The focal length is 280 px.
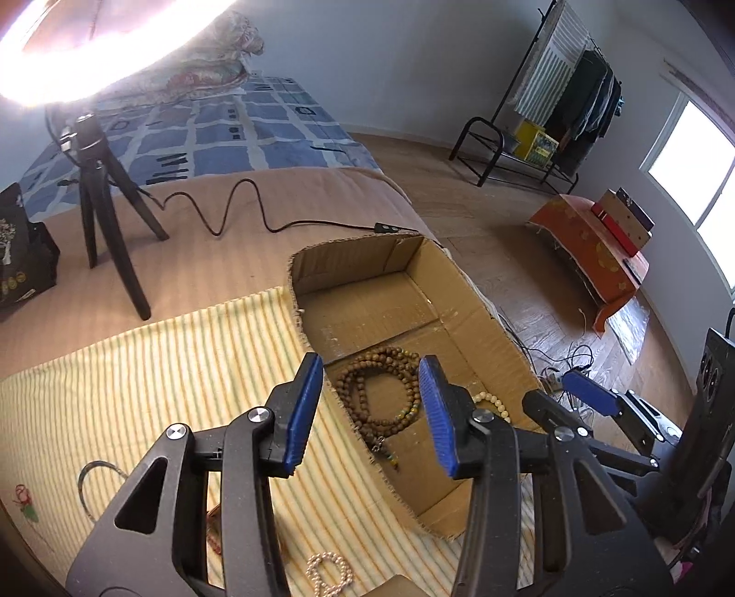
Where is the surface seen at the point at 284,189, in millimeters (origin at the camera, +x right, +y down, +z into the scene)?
(-129, -153, 401)

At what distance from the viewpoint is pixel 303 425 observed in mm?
82

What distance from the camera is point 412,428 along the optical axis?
0.746 feet

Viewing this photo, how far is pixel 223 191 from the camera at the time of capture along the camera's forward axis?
365 millimetres

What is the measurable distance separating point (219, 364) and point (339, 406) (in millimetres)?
120

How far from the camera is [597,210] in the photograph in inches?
48.80

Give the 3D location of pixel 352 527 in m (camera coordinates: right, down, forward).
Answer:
(-0.013, 0.187, 0.164)

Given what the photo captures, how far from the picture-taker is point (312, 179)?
438 millimetres

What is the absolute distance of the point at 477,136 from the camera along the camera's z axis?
1.519 metres

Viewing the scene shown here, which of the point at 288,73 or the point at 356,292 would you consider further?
the point at 288,73

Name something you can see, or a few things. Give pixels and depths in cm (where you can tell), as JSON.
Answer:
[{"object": "open cardboard box", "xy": [469, 294], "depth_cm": 28.4}, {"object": "small pearl bracelet", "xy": [329, 574]}, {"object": "thin metal bangle", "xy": [87, 482]}, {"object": "black bag", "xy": [23, 257]}, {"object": "black tripod", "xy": [106, 198]}, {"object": "cream bead bracelet", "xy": [496, 402]}]

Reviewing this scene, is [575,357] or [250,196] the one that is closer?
[250,196]

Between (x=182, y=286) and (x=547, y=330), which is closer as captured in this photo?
(x=182, y=286)

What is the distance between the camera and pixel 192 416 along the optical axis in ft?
0.592

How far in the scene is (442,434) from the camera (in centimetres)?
7.8

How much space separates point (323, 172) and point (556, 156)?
2247 mm

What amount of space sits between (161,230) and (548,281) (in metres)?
1.388

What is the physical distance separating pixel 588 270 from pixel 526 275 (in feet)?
1.450
